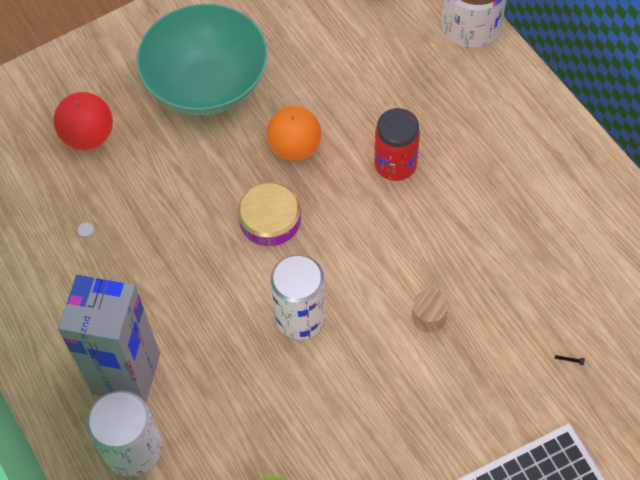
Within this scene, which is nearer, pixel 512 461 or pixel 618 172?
pixel 512 461

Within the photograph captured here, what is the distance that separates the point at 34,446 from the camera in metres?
1.487

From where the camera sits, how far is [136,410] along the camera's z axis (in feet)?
4.561

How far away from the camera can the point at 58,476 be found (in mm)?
1468

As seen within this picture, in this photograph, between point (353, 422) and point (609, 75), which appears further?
point (609, 75)

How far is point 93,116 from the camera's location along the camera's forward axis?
5.372 feet

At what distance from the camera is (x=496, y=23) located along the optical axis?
1726 mm

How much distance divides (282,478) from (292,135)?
1.552ft

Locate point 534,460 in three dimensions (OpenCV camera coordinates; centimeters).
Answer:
(26.2, 26.9, 144.9)

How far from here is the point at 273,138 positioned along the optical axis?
1.633 meters

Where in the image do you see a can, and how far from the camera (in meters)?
(298, 296), 1.442 meters

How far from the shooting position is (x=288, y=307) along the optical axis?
145.9 centimetres

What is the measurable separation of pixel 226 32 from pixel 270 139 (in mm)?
211

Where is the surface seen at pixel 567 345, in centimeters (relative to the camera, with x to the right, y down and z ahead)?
(32.0, 13.6, 153.5)

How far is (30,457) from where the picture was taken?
1385 mm

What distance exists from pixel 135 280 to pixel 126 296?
24.1 cm

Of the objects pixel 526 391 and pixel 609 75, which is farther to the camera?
pixel 609 75

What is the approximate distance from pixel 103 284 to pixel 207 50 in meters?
0.525
